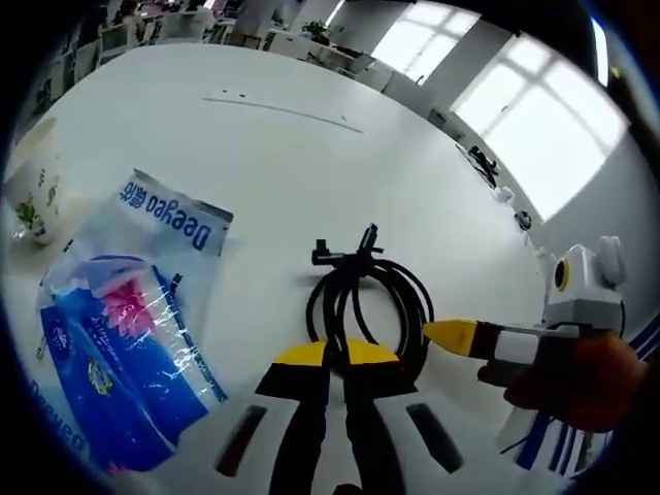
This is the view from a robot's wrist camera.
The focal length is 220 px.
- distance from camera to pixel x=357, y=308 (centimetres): 16
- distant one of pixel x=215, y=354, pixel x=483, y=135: pixel x=483, y=135
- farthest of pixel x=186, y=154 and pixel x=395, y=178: pixel x=395, y=178
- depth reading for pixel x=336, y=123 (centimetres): 35
